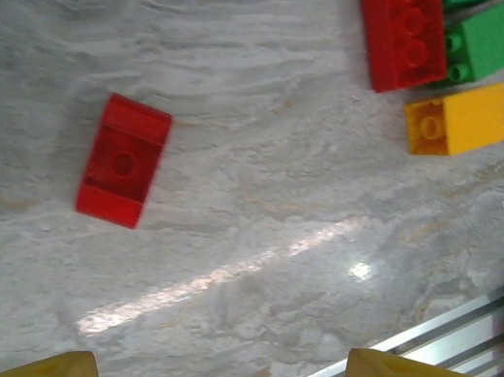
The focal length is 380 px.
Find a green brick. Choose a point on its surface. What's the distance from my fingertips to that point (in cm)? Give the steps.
Where the fingertips would meet: pixel (219, 371), depth ≈ 9.3 cm
Green brick: pixel (482, 42), depth ≈ 19.5 cm
Forward = object depth - fingertip depth = 19.5 - 9.3 = 10.2 cm
Right of the fingertips ≈ 13.8 cm
Down from the fingertips ≈ -13.2 cm
Total distance = sqrt(forward^2 + right^2 + down^2) = sqrt(10.2^2 + 13.8^2 + (-13.2)^2) = 21.6 cm
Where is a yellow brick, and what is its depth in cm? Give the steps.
Position in the image: (462, 122)
Opposite edges: (452, 95), (465, 151)
Span in pixels = sqrt((465 - 452)^2 + (151 - 95)^2) = 57 px
Physical span ≈ 3.2 cm
Distance from the camera = focal length * physical span / span in pixels = 380 * 3.2 / 57 = 21.3 cm
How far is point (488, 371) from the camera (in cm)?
28.5
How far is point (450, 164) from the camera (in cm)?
24.3
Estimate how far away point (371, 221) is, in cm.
23.9
